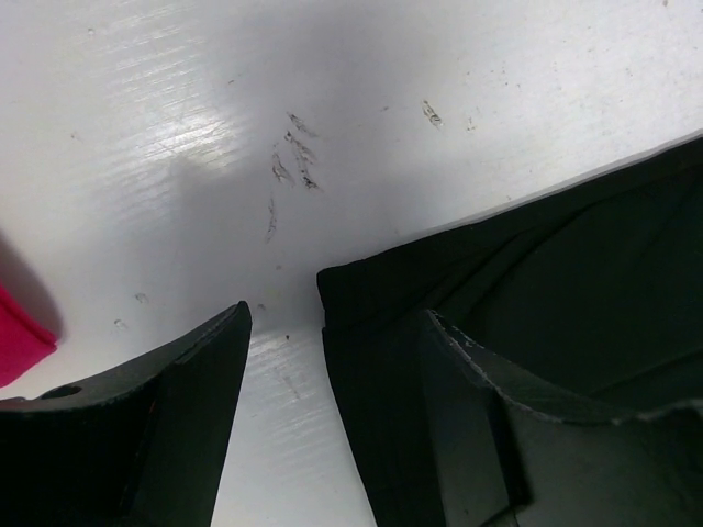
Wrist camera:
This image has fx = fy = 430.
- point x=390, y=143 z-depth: 0.14 metres
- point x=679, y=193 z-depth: 0.17 metres
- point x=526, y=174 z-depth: 0.16 metres
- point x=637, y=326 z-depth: 0.19 metres
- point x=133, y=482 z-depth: 0.07 metres
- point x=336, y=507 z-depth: 0.19 metres
